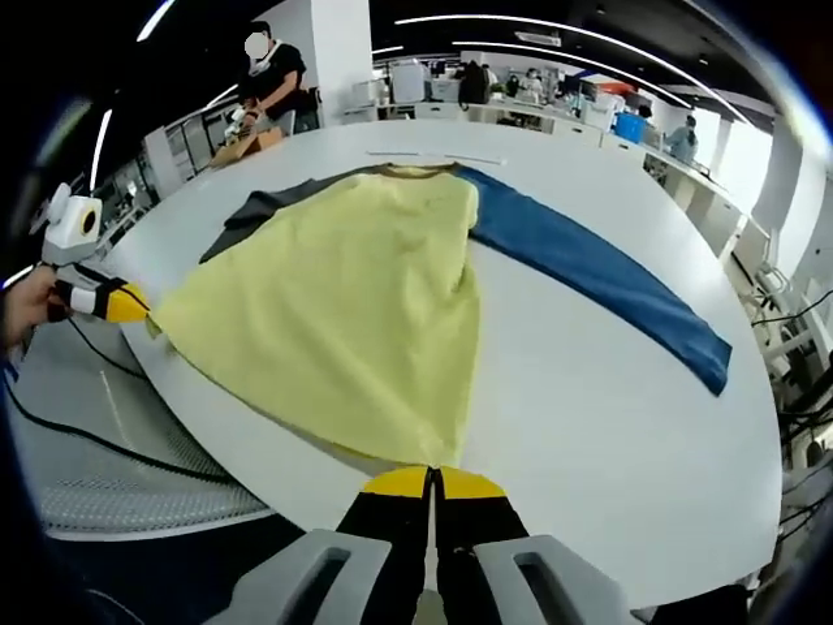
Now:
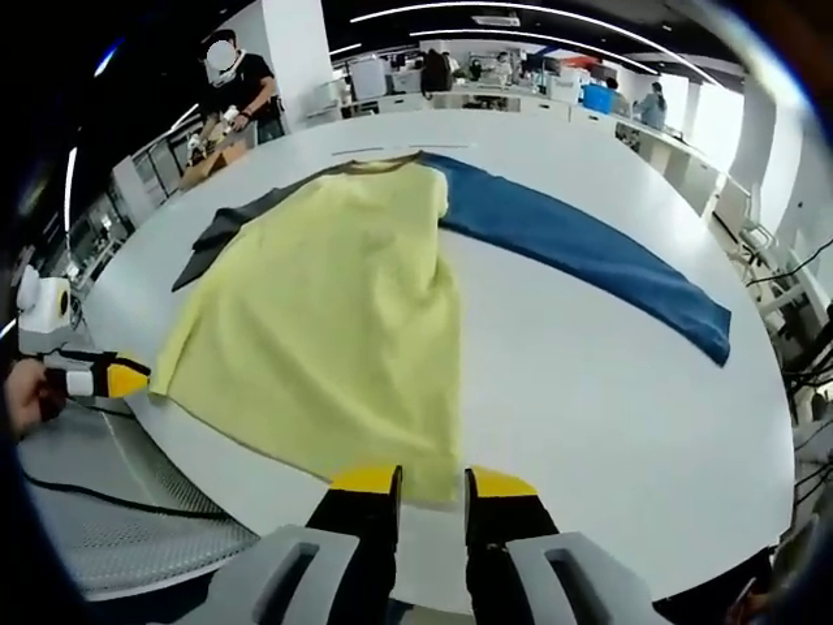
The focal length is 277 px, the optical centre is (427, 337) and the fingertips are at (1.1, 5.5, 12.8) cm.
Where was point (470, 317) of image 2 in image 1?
[489, 324]
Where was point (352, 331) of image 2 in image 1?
[379, 323]
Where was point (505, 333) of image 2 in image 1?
[521, 342]
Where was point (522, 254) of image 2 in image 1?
[543, 272]
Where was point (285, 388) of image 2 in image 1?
[309, 366]
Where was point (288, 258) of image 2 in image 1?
[322, 247]
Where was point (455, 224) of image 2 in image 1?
[482, 237]
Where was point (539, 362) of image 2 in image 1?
[549, 372]
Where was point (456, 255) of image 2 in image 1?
[482, 266]
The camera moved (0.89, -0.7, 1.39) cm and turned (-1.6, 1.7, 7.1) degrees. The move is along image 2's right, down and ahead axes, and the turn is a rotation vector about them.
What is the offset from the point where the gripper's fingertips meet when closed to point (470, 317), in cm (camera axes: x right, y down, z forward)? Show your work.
Same point in image 1: (489, 324)
Lens distortion: small
With the camera's turn undone = (489, 324) rotated by (1.6, -1.7, -7.1) degrees = (478, 309)
Shift in x = 478 - 470 = 8 px, too small to triangulate
Depth ~ 17.0 cm
Right of the camera = (x - centre x) * depth / focal length = (470 - 427) * 17.0 / 277 = 2.6 cm
Down from the camera = (y - centre y) * depth / focal length = (317 - 337) * 17.0 / 277 = -1.2 cm
From the fingertips = (right, down, depth) - fingertips = (2.6, -1.2, 17.0) - (1.1, 5.5, 12.8) = (1.5, -6.7, 4.2) cm
Between the fingers? no
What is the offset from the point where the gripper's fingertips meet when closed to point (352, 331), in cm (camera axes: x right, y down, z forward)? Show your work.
Same point in image 1: (379, 323)
Lens distortion: too large to triangulate
Depth ~ 17.2 cm
Right of the camera = (x - centre x) * depth / focal length = (352 - 427) * 17.2 / 277 = -4.7 cm
Down from the camera = (y - centre y) * depth / focal length = (331 - 337) * 17.2 / 277 = -0.4 cm
From the fingertips = (right, down, depth) - fingertips = (-4.7, -0.4, 17.2) - (1.1, 5.5, 12.8) = (-5.8, -5.9, 4.4) cm
Between the fingers? no
